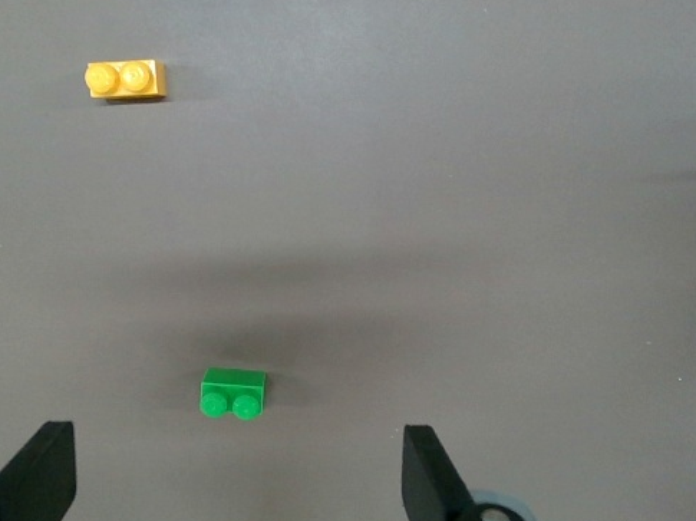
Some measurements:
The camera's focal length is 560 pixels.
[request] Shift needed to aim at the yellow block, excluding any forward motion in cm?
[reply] 11.6 to the left; 16.3 up
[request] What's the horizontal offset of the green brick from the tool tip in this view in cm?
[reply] 3.7 to the left
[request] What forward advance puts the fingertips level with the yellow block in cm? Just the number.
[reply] 34.9
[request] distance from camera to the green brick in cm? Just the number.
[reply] 55.5
